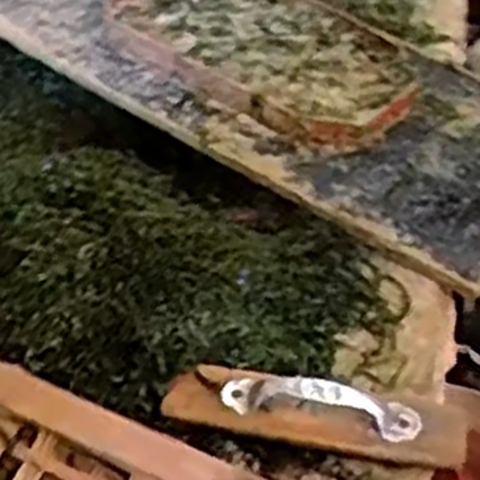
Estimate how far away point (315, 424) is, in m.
0.698
